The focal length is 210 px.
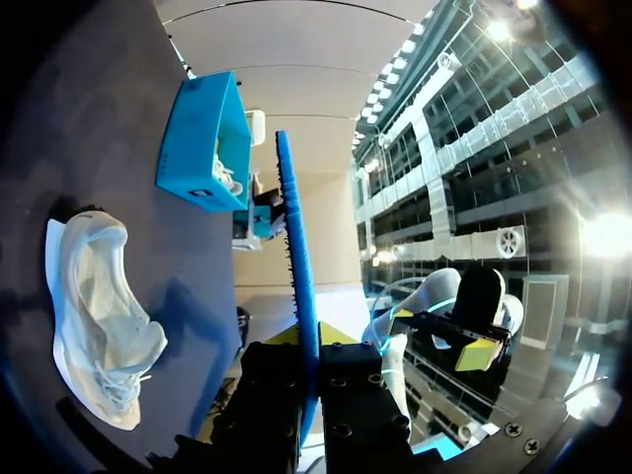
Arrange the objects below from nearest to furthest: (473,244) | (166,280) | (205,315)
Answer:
(166,280) < (205,315) < (473,244)

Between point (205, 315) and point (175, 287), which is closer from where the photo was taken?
point (175, 287)

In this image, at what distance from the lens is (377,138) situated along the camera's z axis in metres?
6.645

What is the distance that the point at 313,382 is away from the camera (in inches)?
2.89

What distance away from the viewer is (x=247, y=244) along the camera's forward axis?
200.2cm

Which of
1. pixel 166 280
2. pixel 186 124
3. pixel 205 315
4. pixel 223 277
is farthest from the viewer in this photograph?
pixel 223 277

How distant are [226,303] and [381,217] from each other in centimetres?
714.2

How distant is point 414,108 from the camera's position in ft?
15.104

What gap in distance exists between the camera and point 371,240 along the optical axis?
7.539 m

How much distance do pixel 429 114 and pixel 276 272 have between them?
18.923ft

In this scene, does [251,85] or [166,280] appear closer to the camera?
[166,280]

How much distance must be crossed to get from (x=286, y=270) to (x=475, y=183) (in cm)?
468.7

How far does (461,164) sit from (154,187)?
5436mm

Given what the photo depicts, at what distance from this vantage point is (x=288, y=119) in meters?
2.223

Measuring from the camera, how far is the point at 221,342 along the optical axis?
0.704 meters

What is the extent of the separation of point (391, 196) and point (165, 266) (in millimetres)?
6859

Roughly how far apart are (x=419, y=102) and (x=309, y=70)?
4.792 m

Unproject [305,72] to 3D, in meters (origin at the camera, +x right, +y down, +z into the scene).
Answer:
(-0.077, -1.577, 1.471)

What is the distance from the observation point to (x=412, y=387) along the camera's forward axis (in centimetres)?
507.4

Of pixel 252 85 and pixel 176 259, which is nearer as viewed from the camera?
pixel 176 259

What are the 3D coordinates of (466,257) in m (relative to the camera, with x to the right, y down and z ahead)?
(3.526, 0.345, 3.891)

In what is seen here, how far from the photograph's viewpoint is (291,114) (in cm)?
215.4

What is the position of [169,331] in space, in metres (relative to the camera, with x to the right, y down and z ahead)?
(-0.328, 0.202, 0.359)
